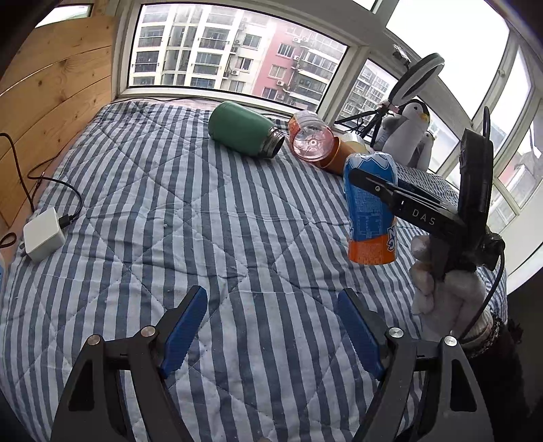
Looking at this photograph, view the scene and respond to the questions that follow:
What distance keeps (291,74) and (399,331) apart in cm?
70.6

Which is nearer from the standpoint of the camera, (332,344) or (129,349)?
(129,349)

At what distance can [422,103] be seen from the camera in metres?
0.528

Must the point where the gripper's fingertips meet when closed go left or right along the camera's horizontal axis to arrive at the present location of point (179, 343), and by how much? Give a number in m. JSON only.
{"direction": "left", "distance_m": 0.040}

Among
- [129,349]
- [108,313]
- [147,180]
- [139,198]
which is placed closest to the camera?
[129,349]

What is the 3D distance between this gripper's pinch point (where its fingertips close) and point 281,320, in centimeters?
7.1

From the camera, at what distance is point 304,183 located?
0.341 meters

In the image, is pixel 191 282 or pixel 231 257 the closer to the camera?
pixel 191 282

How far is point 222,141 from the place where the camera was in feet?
1.093

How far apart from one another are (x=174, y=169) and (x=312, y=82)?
0.566m

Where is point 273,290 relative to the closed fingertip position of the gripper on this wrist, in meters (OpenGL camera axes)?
(0.001, -0.022, -0.070)

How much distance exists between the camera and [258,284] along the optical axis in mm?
200

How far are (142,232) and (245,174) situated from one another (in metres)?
0.173

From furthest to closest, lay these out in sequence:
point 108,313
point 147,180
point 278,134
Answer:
point 278,134 → point 147,180 → point 108,313

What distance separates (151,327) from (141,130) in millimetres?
381

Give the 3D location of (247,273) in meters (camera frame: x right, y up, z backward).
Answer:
(-0.025, -0.041, -0.204)

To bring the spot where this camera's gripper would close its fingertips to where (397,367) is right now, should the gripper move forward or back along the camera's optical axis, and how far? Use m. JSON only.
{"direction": "back", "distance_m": 0.079}

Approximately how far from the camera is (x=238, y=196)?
0.270 metres

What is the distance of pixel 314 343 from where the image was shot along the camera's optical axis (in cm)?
17.8

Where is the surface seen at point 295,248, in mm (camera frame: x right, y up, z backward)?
(27, -19, -245)

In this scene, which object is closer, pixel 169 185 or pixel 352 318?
pixel 352 318

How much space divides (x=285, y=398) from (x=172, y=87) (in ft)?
2.463

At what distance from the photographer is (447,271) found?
158 mm

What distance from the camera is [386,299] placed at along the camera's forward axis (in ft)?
0.785

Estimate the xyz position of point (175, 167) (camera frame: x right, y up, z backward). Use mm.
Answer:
(-137, 91, -263)

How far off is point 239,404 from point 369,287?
20.5 cm

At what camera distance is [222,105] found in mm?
303
